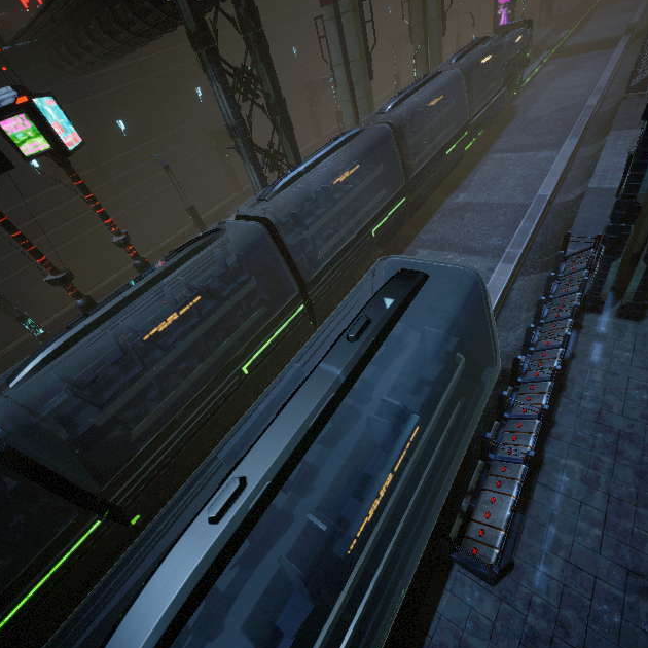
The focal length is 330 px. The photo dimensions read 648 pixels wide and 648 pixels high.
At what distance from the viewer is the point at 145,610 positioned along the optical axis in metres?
3.10

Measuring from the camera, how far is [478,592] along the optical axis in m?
6.38

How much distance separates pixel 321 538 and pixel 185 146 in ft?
90.6

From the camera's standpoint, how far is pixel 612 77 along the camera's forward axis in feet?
87.3

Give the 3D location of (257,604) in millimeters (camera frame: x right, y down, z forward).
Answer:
(-923, 3906, 4577)

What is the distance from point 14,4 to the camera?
23.9 metres

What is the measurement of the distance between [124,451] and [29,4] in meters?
34.7

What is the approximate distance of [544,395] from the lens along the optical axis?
8.03 metres

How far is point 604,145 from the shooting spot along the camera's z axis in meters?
17.6

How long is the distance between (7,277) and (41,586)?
18.4m

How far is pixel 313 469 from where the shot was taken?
5.65m

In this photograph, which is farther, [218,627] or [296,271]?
[296,271]

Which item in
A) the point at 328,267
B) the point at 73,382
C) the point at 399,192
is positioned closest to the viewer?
the point at 73,382

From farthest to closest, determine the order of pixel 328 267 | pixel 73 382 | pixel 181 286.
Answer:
pixel 181 286 → pixel 328 267 → pixel 73 382

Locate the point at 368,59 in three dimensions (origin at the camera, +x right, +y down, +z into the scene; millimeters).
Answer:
(2480, -14634, 18226)

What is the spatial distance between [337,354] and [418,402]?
6.19ft

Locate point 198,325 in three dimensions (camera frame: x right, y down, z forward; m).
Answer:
(-3.71, 0.05, 9.72)

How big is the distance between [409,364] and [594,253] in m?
8.97

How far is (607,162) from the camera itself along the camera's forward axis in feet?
53.0

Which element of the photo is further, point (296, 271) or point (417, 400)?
point (296, 271)

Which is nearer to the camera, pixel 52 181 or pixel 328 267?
pixel 328 267

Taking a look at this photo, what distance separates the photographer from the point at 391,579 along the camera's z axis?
513 centimetres

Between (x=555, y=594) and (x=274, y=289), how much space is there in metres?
10.9
